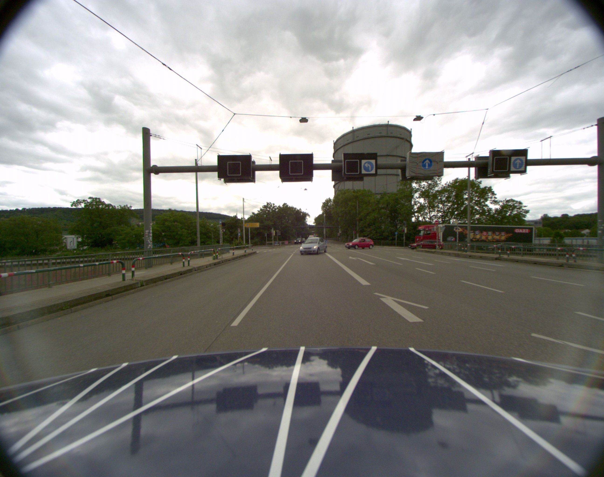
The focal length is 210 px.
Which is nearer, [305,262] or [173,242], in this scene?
[305,262]

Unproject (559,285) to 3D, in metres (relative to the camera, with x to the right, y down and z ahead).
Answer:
(9.10, 1.60, 7.54)

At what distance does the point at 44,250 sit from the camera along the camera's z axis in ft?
144

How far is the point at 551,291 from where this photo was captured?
270 inches

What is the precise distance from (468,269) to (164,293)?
46.9 ft

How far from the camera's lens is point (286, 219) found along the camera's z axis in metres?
67.7

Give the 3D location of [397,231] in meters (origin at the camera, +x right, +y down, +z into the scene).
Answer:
(20.30, -2.09, 45.75)

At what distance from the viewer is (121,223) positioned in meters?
48.7

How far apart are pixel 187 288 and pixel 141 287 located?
138cm

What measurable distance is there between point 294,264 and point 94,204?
51.5 m

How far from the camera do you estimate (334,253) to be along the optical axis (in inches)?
901

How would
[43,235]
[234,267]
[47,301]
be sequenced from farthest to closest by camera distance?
1. [43,235]
2. [234,267]
3. [47,301]

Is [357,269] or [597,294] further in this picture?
[357,269]

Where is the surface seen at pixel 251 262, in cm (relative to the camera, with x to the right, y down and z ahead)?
(-380, 158, 1551)

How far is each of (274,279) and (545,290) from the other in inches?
367

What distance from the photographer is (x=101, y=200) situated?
4352 centimetres

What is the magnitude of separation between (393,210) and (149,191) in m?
43.0

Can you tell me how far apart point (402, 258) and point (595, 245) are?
982 cm

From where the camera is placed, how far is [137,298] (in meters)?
6.58

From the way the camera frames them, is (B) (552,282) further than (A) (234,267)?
No

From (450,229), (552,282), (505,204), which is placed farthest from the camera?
(505,204)

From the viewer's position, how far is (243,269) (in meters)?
12.3

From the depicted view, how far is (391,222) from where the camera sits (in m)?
45.7
